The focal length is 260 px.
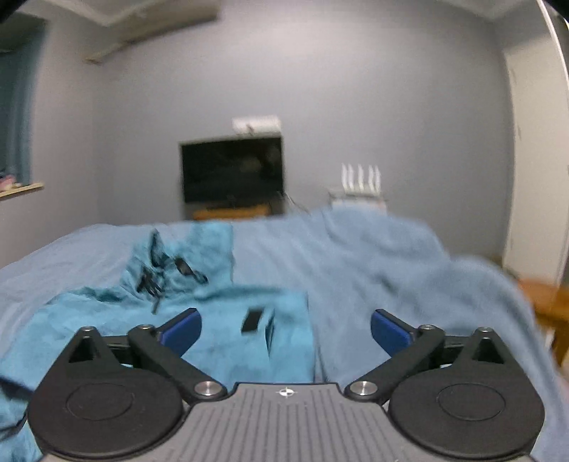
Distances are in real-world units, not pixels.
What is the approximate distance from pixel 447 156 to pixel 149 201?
250.7 cm

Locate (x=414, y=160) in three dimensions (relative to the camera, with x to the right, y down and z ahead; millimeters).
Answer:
(979, -691, 1804)

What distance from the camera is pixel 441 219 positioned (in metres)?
1.911

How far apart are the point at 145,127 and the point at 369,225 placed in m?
2.061

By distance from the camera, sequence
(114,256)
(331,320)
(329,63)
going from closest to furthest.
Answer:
(331,320), (114,256), (329,63)

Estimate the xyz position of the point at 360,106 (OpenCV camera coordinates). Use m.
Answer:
(0.545, -1.076, 1.731)

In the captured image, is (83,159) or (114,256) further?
(83,159)

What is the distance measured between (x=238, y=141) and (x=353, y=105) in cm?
89.0

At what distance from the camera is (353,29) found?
1.511 meters

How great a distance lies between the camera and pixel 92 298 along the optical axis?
46.1cm

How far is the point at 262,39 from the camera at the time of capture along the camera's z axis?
160.6 centimetres

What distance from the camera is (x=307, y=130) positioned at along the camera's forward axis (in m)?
1.822

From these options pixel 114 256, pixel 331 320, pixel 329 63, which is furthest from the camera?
pixel 329 63

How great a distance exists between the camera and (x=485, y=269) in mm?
382

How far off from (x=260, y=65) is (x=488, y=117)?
1.968 metres

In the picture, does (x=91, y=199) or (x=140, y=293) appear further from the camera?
(x=91, y=199)

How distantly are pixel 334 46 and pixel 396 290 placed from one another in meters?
2.017

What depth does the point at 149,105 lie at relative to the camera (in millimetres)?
1812

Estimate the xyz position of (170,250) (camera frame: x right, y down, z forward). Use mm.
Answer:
(-284, 2, 605)

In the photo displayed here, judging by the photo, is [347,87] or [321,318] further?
[347,87]

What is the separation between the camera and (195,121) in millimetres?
1840

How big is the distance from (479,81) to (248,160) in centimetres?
212.8

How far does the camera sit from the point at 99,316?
43.4cm
